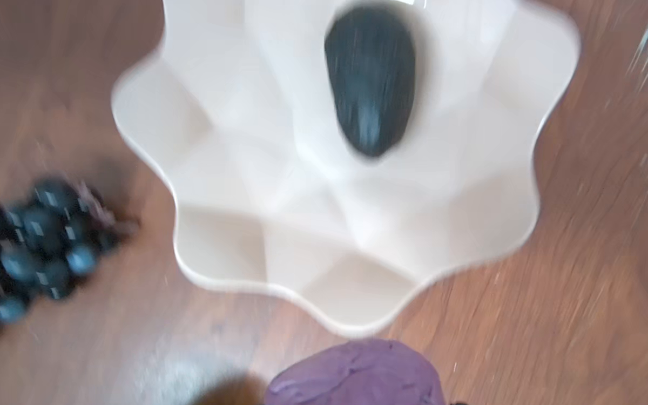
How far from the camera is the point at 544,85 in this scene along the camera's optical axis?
19.1cm

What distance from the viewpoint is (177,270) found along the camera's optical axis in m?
0.281

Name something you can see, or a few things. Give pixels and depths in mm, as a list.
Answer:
- bowl (254,267): 218 mm

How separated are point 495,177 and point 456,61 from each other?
0.267ft

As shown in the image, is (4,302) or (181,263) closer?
(181,263)

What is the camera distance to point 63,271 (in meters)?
0.260

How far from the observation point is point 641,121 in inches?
9.25

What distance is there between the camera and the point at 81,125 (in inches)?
12.13

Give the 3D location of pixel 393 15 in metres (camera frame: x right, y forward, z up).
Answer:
(0.043, 0.220, 0.105)

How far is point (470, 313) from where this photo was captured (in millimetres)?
241

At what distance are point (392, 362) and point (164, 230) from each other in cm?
24.3

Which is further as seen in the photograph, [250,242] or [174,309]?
[174,309]

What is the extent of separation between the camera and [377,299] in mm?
195

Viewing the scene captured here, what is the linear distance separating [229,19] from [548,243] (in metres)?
0.262

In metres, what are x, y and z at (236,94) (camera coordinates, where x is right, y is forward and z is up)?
(-0.060, 0.266, 0.070)

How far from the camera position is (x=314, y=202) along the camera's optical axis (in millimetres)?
253

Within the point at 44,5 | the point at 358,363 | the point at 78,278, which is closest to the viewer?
the point at 358,363

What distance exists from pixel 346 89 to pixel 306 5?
8.1 centimetres
